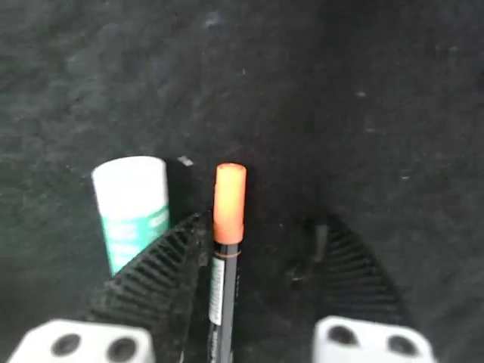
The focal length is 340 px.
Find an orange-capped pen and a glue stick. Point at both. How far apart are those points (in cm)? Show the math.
Orange-capped pen: at (226, 203), depth ~ 11.1 cm
Glue stick: at (132, 200), depth ~ 10.2 cm
Offset in the image plane ~ 2.8 cm
Depth offset = 11.1 - 10.2 = 0.9 cm
Straight-line distance = sqrt(offset in the image plane**2 + depth offset**2) = sqrt(2.8**2 + 0.9**2) = 2.9 cm
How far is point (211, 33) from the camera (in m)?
0.101
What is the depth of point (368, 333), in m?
0.076
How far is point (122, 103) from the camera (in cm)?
10.9
